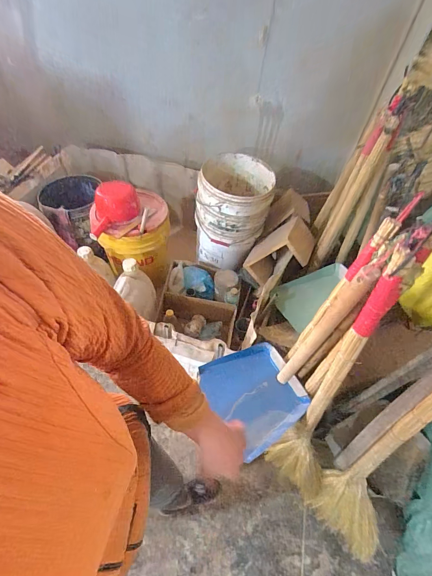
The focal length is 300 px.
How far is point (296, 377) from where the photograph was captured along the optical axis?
0.878 meters

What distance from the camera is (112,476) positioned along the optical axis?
0.195 m

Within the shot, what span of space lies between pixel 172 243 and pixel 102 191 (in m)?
0.560

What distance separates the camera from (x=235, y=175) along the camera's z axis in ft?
4.731

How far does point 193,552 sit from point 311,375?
79.4 centimetres

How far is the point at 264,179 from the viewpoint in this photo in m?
1.415

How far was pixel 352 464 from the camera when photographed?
84.0cm

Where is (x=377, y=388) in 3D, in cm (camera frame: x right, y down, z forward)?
(44.8, 28.5, 82.2)

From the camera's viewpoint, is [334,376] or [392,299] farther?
[334,376]

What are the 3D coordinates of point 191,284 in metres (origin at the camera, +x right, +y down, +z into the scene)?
(-0.113, -0.001, 1.385)

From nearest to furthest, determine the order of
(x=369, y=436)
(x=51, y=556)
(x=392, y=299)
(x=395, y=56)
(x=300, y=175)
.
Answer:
(x=51, y=556) < (x=392, y=299) < (x=369, y=436) < (x=395, y=56) < (x=300, y=175)

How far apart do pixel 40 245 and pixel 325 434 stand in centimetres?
105.4

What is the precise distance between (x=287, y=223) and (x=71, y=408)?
4.391 ft

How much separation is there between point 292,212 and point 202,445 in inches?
45.45

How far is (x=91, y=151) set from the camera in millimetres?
1678

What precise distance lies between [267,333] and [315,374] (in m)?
0.351

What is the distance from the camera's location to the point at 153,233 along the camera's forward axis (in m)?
1.260

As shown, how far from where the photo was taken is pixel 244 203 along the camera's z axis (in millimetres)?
1213

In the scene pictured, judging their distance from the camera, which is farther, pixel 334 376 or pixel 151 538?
pixel 151 538

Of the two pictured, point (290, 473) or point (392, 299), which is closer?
point (392, 299)

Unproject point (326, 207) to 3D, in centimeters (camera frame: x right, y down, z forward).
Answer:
(45.2, -31.5, 131.5)

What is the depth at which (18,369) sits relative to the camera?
16.4 centimetres

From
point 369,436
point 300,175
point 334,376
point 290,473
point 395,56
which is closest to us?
point 334,376
